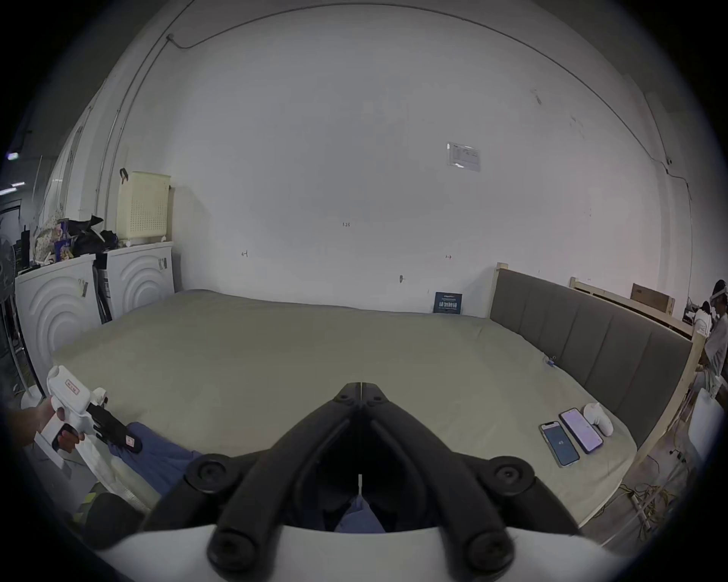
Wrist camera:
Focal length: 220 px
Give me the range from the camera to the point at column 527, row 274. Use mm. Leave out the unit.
1192

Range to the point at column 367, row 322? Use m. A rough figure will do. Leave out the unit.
1.02

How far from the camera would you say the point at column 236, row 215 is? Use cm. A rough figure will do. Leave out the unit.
116

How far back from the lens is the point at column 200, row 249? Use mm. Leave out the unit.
1215

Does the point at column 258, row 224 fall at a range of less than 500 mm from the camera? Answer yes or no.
No

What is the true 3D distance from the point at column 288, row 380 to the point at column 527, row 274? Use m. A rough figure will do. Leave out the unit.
1.52

